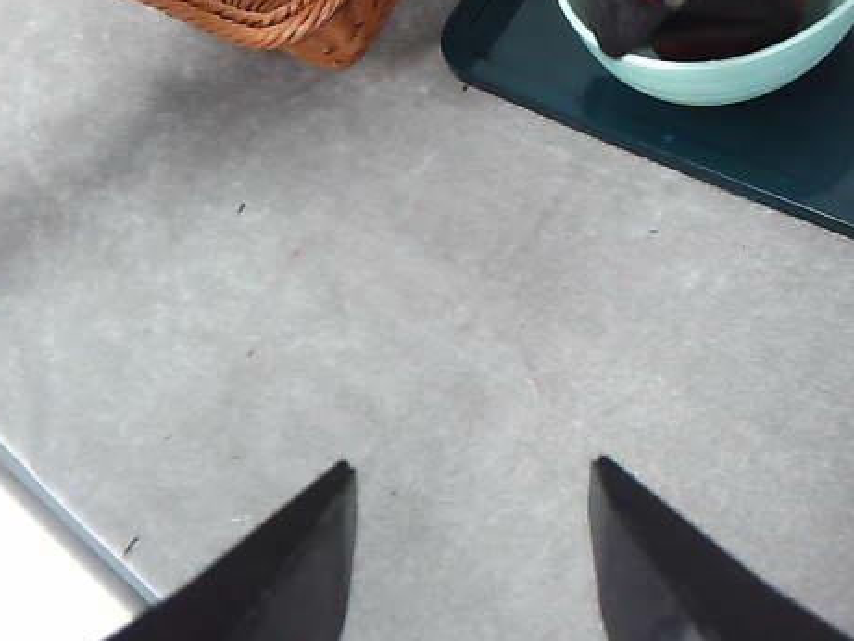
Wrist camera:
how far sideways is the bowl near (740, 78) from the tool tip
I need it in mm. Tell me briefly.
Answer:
Something like 93 millimetres right.
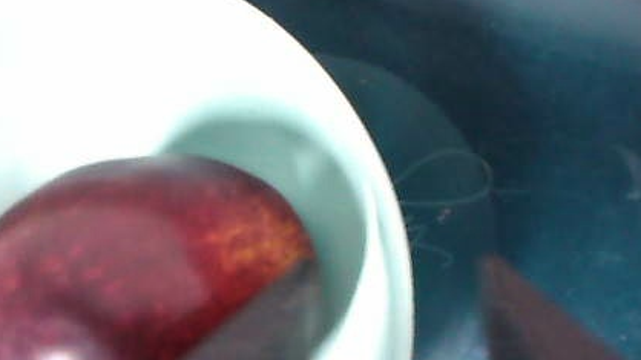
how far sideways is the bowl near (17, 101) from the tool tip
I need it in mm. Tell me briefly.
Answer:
Something like 79 millimetres left.
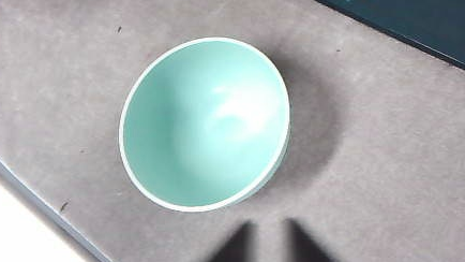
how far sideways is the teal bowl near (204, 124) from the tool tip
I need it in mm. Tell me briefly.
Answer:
Something like 50 millimetres left.
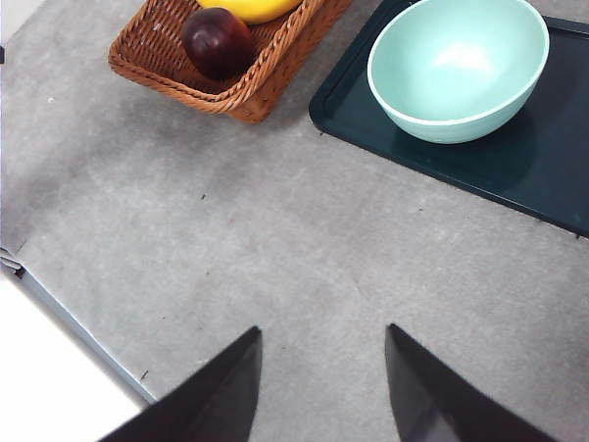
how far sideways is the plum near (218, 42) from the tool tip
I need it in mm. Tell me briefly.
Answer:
Something like 95 millimetres left.
